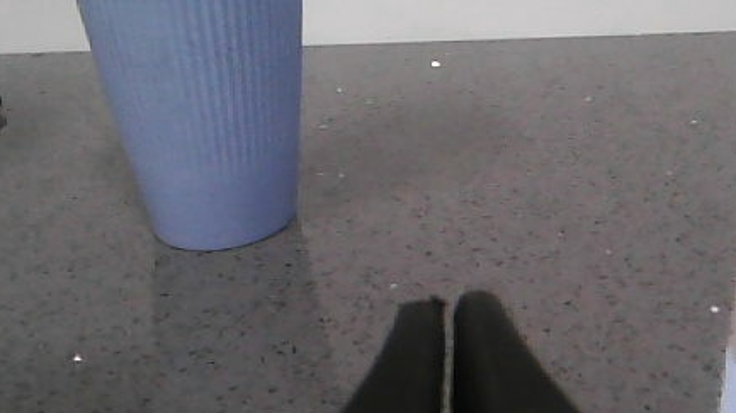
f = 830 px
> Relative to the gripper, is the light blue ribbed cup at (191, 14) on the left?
Yep.
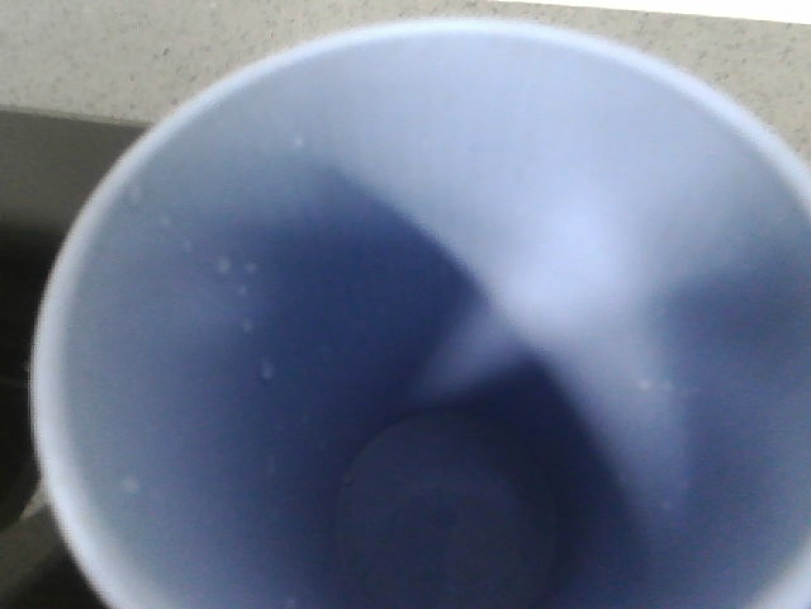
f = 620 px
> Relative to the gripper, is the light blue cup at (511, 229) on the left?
Nope.
